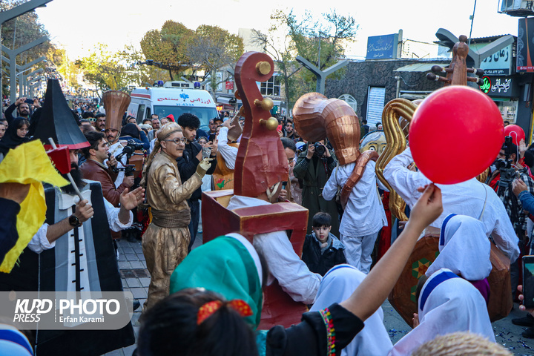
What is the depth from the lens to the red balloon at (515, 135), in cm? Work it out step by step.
Opposite edges: (504, 135), (525, 135)
True size across the view ~ 29.8 cm
Apparent size = 525 - 504 = 21 px
Focal length ~ 440 px
Depth = focal length * true size / apparent size = 440 * 29.8 / 21 = 624.4 cm
